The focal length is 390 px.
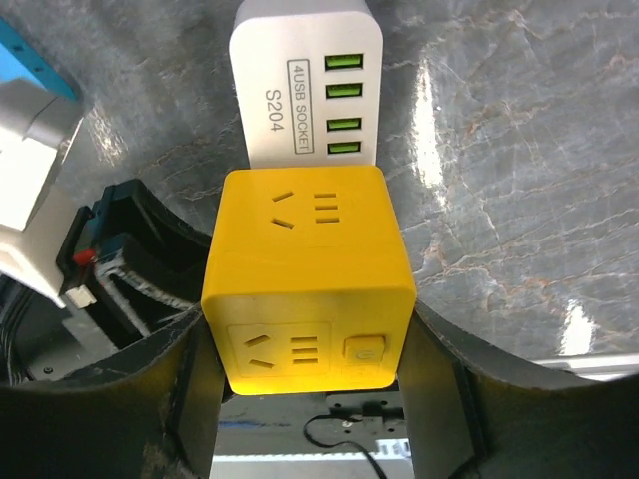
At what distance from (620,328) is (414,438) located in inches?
9.56

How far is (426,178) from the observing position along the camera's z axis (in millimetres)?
227

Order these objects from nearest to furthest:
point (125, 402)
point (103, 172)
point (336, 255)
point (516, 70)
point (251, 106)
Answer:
point (125, 402) < point (336, 255) < point (251, 106) < point (516, 70) < point (103, 172)

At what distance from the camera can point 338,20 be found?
12.0cm

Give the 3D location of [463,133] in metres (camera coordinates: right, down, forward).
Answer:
(0.079, -0.058, 0.211)

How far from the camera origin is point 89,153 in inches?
9.61

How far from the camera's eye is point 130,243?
154mm

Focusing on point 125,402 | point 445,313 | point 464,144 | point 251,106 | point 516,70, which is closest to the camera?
point 125,402

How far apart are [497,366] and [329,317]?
1.88 inches

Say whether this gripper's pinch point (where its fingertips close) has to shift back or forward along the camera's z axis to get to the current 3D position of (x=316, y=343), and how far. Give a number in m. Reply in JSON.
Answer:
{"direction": "back", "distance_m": 0.031}

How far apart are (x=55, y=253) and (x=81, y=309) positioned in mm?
25

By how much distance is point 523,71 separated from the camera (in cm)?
19.1

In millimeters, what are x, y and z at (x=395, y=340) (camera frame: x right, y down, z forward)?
(24, 31, 119)

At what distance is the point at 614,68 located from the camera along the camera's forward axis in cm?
18.6

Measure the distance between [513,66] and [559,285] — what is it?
0.487 feet

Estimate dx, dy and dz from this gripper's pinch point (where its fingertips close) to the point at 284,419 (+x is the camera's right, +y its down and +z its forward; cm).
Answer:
(-3.0, 15.1, 22.4)

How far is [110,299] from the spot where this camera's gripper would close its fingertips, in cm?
8.2

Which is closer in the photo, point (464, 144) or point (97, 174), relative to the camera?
point (464, 144)

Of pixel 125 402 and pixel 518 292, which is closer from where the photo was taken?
pixel 125 402

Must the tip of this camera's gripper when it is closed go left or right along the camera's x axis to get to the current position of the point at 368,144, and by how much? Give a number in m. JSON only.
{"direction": "right", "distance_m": 0.021}

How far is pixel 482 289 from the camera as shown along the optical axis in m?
0.27

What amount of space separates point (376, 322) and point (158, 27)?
18.8cm

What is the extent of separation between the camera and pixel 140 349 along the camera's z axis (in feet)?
0.29

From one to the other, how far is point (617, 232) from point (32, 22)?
0.35 metres

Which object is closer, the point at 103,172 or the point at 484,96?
the point at 484,96

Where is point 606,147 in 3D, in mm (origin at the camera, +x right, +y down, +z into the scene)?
(154, -50, 206)

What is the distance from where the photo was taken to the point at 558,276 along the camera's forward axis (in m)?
0.25
